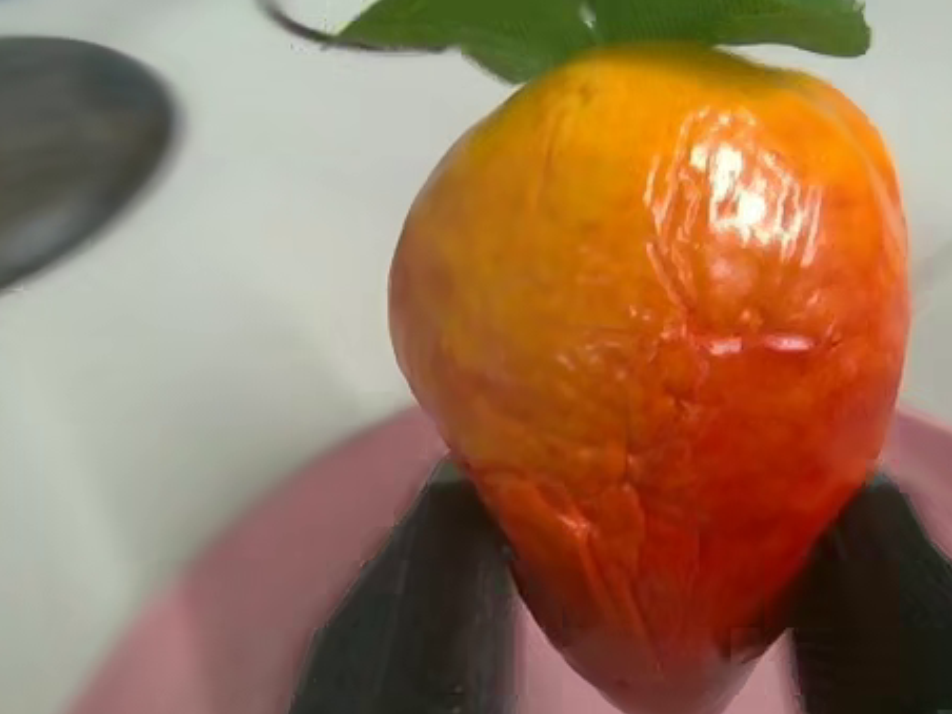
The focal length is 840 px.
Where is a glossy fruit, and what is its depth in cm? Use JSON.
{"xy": [649, 287], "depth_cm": 6.4}
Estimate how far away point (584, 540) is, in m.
0.069
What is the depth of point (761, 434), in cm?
6.6
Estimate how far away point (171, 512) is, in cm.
19.5
